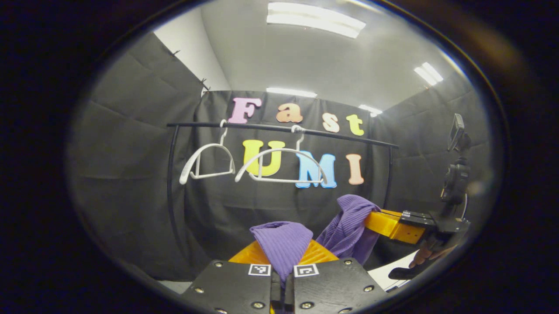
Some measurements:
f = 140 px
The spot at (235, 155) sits 45.3 inches from the camera.
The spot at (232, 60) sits 75.4 inches from the camera.
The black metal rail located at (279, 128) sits 18.2 inches from the camera.
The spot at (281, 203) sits 38.3 inches from the camera.
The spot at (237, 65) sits 81.2 inches from the camera.
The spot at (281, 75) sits 90.1 inches from the camera.
